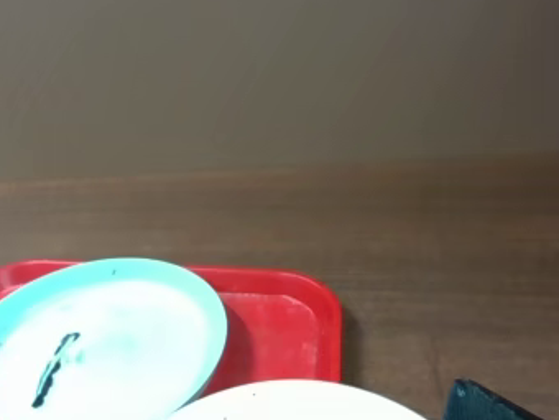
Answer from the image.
Please report the distance between the lens and the point at (27, 109). No need to be exact.
Answer: 589 mm
depth check: the point at (346, 70) vs the point at (184, 308), which is farther
Answer: The point at (346, 70)
Give me the depth of the point at (33, 336). No need to be exact.
Answer: 375 mm
How far away from the viewer does the point at (304, 359) sit? No need to be exact.
Answer: 357 mm
At what distance from the camera does the point at (352, 317) appear? No need to be exact.
Answer: 394 mm
Checking: how far is the point at (329, 102) from my camera right now? No need to be exact.
Answer: 593 mm
need distance the point at (304, 359) to the point at (346, 70)
No need to be exact.
Answer: 332 mm
What's the distance between the point at (352, 317) and the point at (329, 102)? No need to be exact.
Answer: 276 mm
